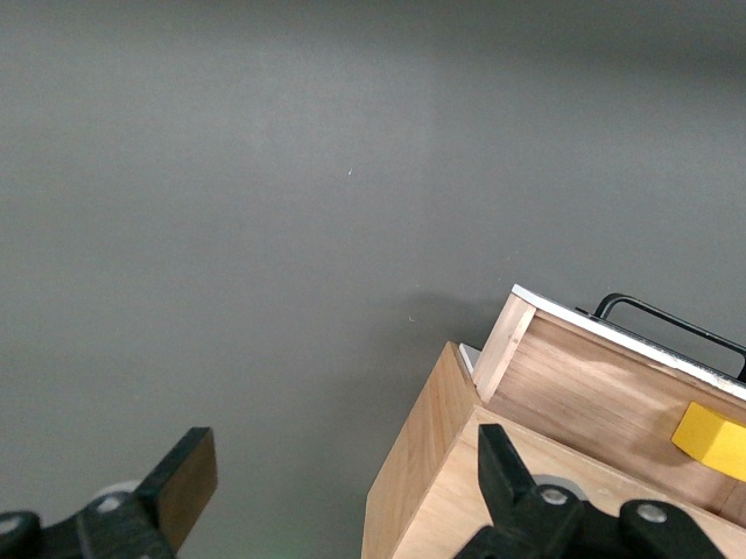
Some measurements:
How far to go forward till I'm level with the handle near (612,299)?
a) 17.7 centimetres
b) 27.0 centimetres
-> b) 27.0 centimetres
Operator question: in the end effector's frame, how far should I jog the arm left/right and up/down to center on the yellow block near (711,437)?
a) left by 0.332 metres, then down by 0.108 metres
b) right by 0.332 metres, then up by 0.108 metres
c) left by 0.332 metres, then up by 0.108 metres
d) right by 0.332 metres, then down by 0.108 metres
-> d) right by 0.332 metres, then down by 0.108 metres
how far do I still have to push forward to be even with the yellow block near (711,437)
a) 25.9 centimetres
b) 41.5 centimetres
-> a) 25.9 centimetres
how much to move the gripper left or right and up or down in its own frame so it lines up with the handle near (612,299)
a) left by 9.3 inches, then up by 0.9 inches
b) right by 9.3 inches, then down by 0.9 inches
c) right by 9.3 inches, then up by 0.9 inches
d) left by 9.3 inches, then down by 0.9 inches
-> c) right by 9.3 inches, then up by 0.9 inches
